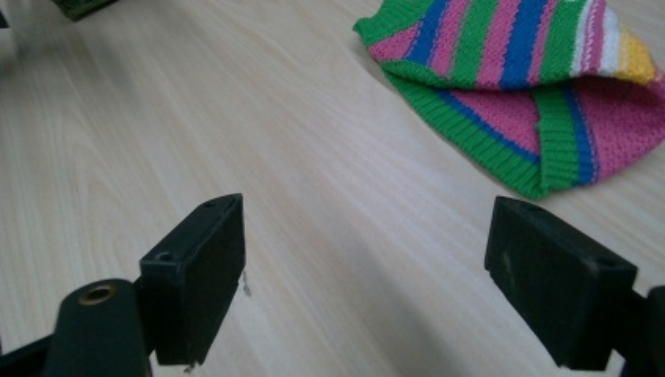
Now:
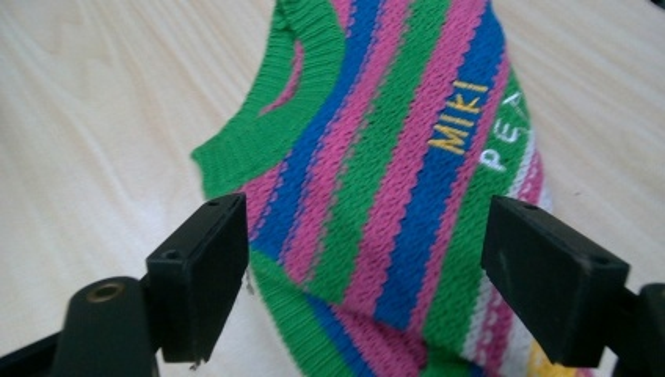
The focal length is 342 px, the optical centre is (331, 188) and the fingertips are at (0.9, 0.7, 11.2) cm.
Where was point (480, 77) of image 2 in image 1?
out of view
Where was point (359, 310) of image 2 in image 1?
[489, 80]
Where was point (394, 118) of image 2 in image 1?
out of view
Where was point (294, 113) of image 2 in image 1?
out of view
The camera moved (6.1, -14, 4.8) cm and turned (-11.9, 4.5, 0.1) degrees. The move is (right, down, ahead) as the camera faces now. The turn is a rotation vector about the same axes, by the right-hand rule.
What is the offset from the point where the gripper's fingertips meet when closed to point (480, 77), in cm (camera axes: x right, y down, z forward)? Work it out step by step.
In image 1: out of view, so can't triangulate
Depth ≈ 13.9 cm
Right of the camera = (x − centre x) × depth / focal length = (480 − 331) × 13.9 / 342 = 6.1 cm
Down from the camera = (y − centre y) × depth / focal length = (77 − 188) × 13.9 / 342 = -4.5 cm
Offset = (right, down, depth) − fingertips = (6.1, -4.5, 13.9) − (0.9, 0.7, 11.2) = (5.2, -5.2, 2.7) cm
If I closed now, would that point be between the fingertips? no
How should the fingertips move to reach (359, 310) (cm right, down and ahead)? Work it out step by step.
In image 1: (489, 80)
Lens distortion: small
Without the rotation = (489, 80) rotated by (11.9, -4.5, -0.1) degrees = (470, 0)
Disparity in y = 0 − 310 = -310 px
Pixels from centre = 0 − 188 = -188 px
Depth = (focal length × move down − pixels from centre × move ahead) / disparity = (342 × (-14) − (-188) × 4.8) / (-310) = (-4788 − (-902.4)) / (-310) = -3885.6 / (-310) = 12.5 cm
Right of the camera = (x − centre x) × depth / focal length = (359 − 331) × 12.5 / 342 = 1.0 cm
Down from the camera = (y − centre y) × depth / focal length = (310 − 188) × 12.5 / 342 = 4.5 cm
Offset = (right, down, depth) − fingertips = (1.0, 4.5, 12.5) − (0.9, 0.7, 11.2) = (0.1, 3.8, 1.3) cm
If I closed now, would that point be between the fingertips? no
